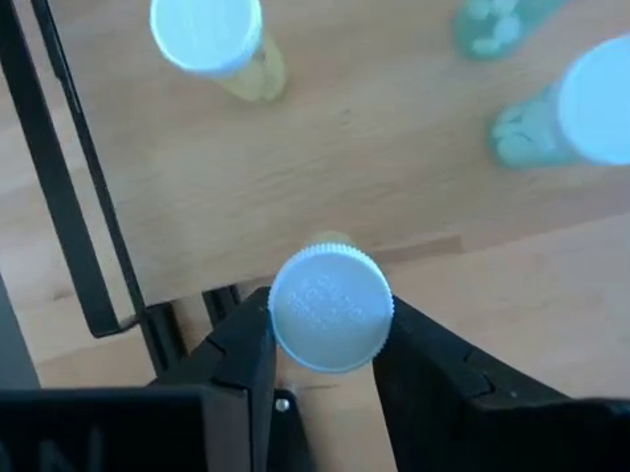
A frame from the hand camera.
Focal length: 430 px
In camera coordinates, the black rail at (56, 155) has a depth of 139 millimeters.
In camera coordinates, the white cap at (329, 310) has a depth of 87 millimeters.
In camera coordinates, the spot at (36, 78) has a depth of 138 millimeters.
